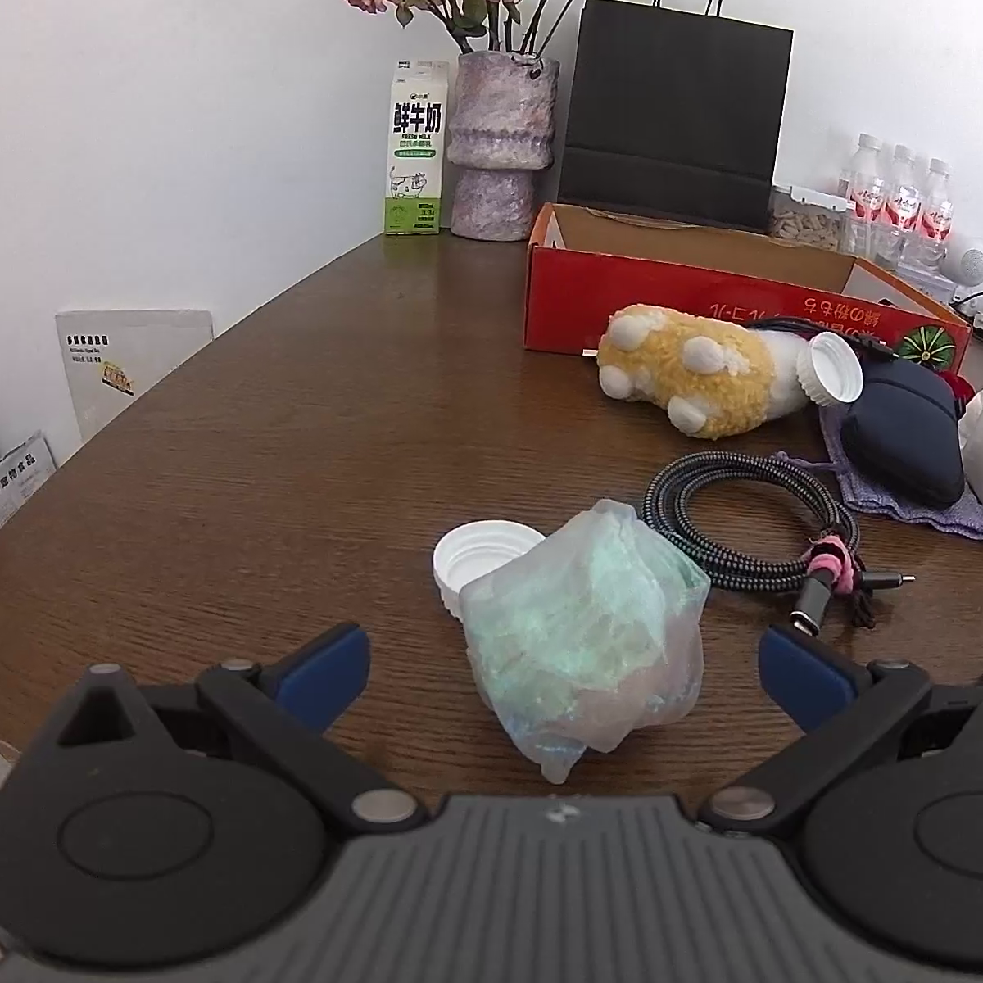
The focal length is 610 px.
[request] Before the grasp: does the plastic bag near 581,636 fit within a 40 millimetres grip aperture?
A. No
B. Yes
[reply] A. No
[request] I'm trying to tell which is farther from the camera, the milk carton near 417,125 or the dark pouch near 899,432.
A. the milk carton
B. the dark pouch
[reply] A. the milk carton
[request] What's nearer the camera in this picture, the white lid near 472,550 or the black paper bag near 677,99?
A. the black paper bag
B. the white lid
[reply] B. the white lid
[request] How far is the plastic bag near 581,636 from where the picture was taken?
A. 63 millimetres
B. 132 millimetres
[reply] B. 132 millimetres
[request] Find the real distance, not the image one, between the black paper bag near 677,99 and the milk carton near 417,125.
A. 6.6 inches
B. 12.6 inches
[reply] B. 12.6 inches
